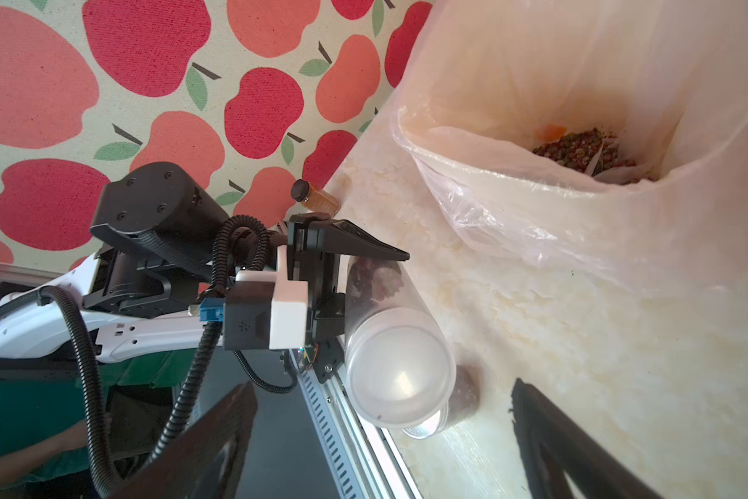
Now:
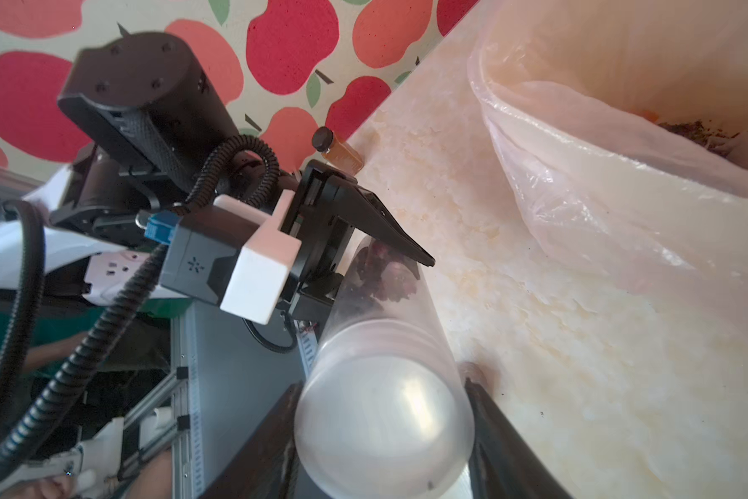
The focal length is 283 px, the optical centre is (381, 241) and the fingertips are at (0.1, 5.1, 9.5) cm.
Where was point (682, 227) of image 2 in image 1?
[543, 211]
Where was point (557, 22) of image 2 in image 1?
[449, 84]
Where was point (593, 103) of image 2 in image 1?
[473, 137]
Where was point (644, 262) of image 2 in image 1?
[531, 240]
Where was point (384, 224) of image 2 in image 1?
[362, 242]
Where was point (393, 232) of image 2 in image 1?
[371, 246]
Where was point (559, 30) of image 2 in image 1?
[452, 88]
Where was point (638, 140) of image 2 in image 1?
[499, 159]
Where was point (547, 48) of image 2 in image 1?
[446, 101]
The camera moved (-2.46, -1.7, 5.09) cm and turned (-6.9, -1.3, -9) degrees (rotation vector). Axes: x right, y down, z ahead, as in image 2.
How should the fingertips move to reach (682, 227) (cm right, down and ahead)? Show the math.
In image 1: (543, 211)
Lens distortion: small
Without the rotation = (543, 211) rotated by (6.9, 1.3, 9) degrees = (560, 203)
Shift in x = 560 - 682 = -122 px
Pixels from centre = 560 - 381 = 179 px
Depth = (focal length · move right - pixels from centre · move ahead) / shift = (283 · (-2.46) - 179 · 5.09) / (-122) = (-696.18 - 911.11) / (-122) = -1607.29 / (-122) = 13.2 cm
Right of the camera = (x - centre x) · depth / focal length = (682 - 381) · 13.2 / 283 = 14.0 cm
Down from the camera = (y - centre y) · depth / focal length = (227 - 241) · 13.2 / 283 = -0.7 cm
From the fingertips = (right, down, depth) - fingertips = (14.0, -0.7, 13.2) - (0.1, 5.1, 9.5) = (13.9, -5.8, 3.7) cm
Would closing now pinch that exact spot? no
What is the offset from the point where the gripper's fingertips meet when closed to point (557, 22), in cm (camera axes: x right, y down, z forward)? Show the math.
In image 1: (449, 84)
Lens distortion: small
Without the rotation = (449, 84) rotated by (6.9, 1.3, 9) degrees = (490, 49)
Shift in x = 490 - 557 = -67 px
Pixels from centre = 490 - 381 = 109 px
Depth = (focal length · move right - pixels from centre · move ahead) / shift = (283 · (-2.46) - 109 · 5.09) / (-67) = (-696.18 - 554.81) / (-67) = -1250.99 / (-67) = 18.7 cm
Right of the camera ≈ 11.7 cm
Down from the camera ≈ -13.5 cm
From the fingertips = (right, down, depth) - fingertips = (11.7, -13.5, 18.7) - (0.1, 5.1, 9.5) = (11.6, -18.6, 9.2) cm
Would closing now pinch that exact spot? no
